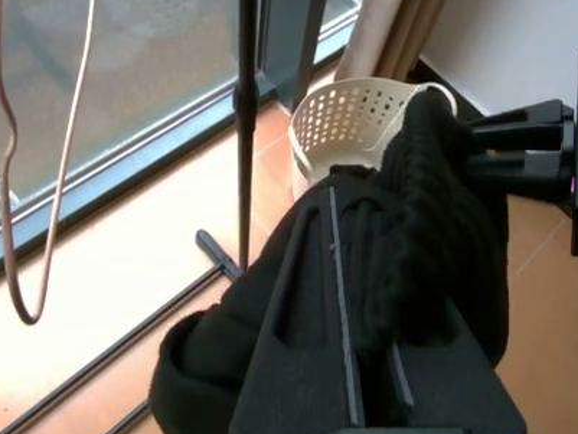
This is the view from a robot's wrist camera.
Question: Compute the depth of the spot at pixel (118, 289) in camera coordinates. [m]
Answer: The depth of the spot at pixel (118, 289) is 1.23 meters.

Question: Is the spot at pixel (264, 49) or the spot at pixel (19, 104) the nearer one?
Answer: Checking the spot at pixel (264, 49) against the spot at pixel (19, 104), the one with less depth is the spot at pixel (19, 104).

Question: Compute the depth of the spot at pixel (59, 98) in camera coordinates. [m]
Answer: In camera coordinates, the spot at pixel (59, 98) has a depth of 1.08 meters.

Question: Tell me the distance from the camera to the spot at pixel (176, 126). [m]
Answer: The estimated depth of the spot at pixel (176, 126) from the camera is 1.41 meters.

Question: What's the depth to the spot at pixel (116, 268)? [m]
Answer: The scene depth at the spot at pixel (116, 268) is 1.25 meters.

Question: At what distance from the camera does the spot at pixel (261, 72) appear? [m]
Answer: The distance between the lens and the spot at pixel (261, 72) is 1.54 meters.

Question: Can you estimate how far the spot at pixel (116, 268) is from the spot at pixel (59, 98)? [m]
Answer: Straight-line distance, the spot at pixel (59, 98) to the spot at pixel (116, 268): 0.44 meters.

